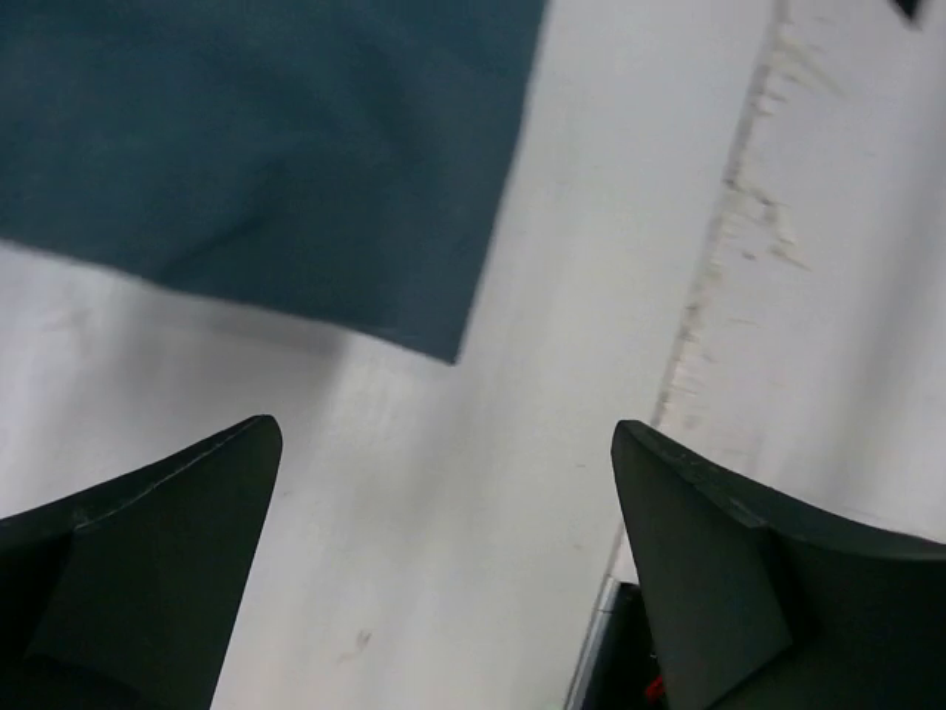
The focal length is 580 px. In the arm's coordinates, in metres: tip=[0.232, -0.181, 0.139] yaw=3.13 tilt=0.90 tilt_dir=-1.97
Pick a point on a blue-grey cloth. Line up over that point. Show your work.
Blue-grey cloth: pixel (293, 156)
Spot straight below the gripper: (340, 385)
Error right in the image ≈ -0.022 m
Error up in the image ≈ 0.092 m
Image right, in the arm's axes = (cos(yaw), sin(yaw)) = (cos(3.13), sin(3.13)) = (-1.000, 0.012)
Image up, in the arm's axes = (-sin(yaw), cos(yaw)) = (-0.012, -1.000)
Move = error right * image right + error up * image up = -0.022 * (-1.000, 0.012) + 0.092 * (-0.012, -1.000) = (0.021, -0.092) m
Target = tip + move = (0.232, -0.181) + (0.021, -0.092) = (0.253, -0.273) m
Distance to move = sqrt(0.021^2 + (-0.092)^2) = 0.094 m
Lined up already (within 0.02 m)? 0.094 >= 0.02, so no
